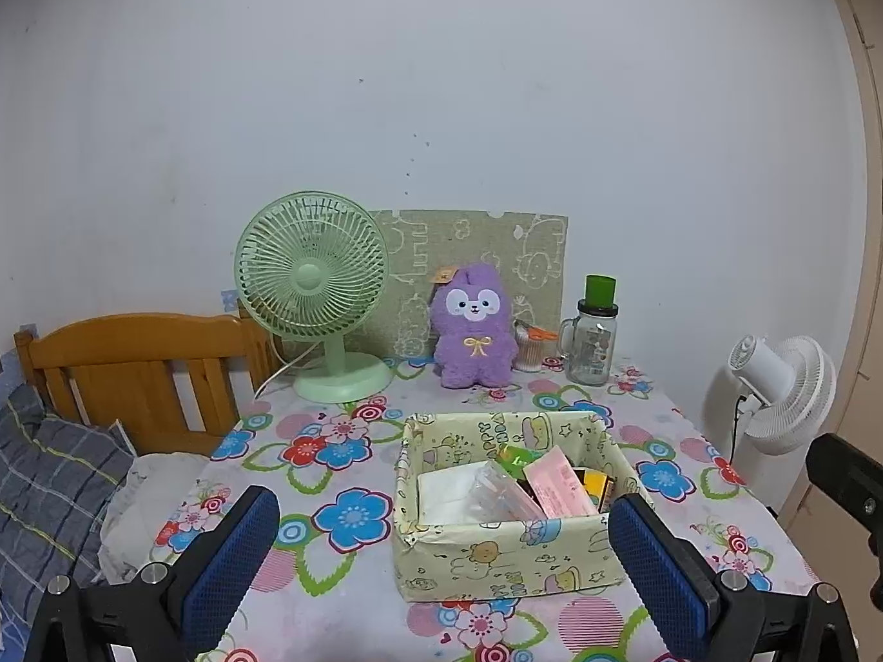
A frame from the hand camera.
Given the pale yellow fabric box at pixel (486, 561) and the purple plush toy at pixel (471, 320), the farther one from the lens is the purple plush toy.
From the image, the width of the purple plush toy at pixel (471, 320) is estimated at 130 mm.
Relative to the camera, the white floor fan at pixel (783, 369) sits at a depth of 624 mm.
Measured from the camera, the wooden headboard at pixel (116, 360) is 717 mm away.
